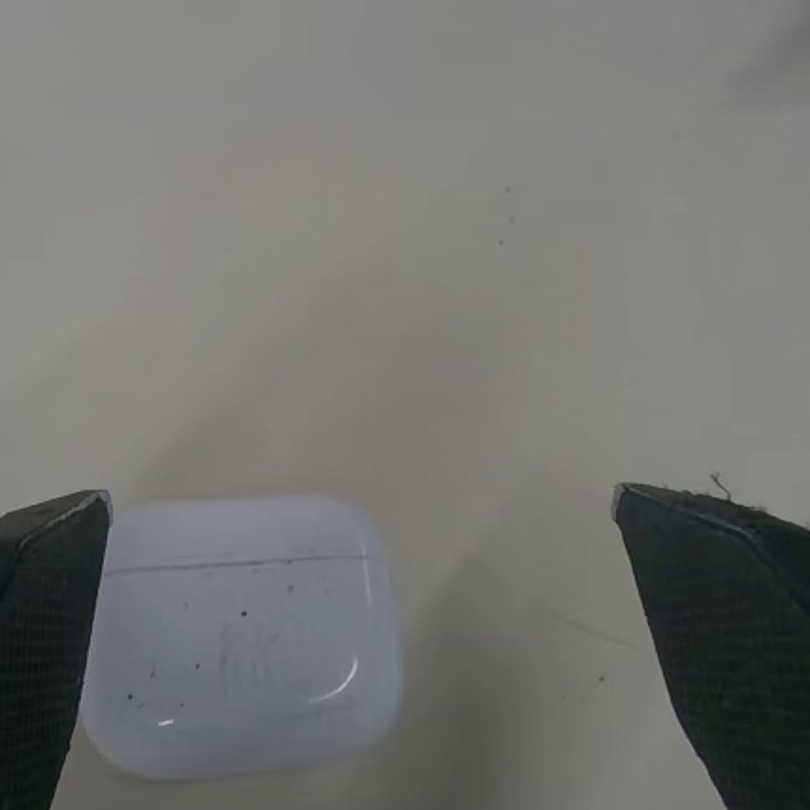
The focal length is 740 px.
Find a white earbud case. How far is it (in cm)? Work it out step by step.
Pixel: (243, 631)
Endpoints: (229, 502), (246, 773)
Apparent span = sqrt((246 - 229)^2 + (773 - 502)^2) = 272 px
Real span: about 4.6 cm
Distance = focal length * real span / apparent span = 740 * 4.6 / 272 = 12.5 cm
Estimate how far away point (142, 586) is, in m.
0.122
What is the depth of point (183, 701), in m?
0.113
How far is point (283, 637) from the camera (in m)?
0.122
